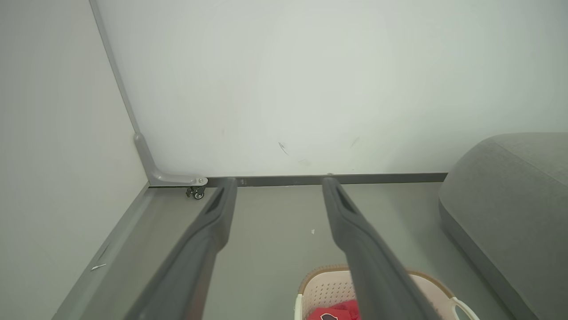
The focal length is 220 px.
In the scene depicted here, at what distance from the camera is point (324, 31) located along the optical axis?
0.594m

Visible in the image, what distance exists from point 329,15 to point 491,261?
72.8cm

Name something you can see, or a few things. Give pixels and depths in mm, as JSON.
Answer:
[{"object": "basket", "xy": [324, 289], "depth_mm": 437}]

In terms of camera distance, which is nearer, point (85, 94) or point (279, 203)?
point (85, 94)

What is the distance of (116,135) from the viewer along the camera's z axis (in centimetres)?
59.3

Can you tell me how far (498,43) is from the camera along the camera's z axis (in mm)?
615

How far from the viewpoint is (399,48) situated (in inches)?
24.51

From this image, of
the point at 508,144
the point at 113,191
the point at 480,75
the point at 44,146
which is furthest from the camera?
the point at 480,75

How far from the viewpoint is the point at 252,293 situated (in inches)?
20.56

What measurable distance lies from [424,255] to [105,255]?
0.902 m

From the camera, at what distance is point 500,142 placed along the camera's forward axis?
1.650ft

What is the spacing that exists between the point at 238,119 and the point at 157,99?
0.252 meters

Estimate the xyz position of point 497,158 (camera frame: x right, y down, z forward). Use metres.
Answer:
(0.504, 0.005, 0.484)

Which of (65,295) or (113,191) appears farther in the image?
(113,191)

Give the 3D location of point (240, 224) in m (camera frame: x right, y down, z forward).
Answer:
(-0.137, 0.223, 0.696)

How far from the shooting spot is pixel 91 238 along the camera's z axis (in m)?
0.500

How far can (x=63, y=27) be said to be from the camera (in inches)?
16.88

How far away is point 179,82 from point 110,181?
33.5cm
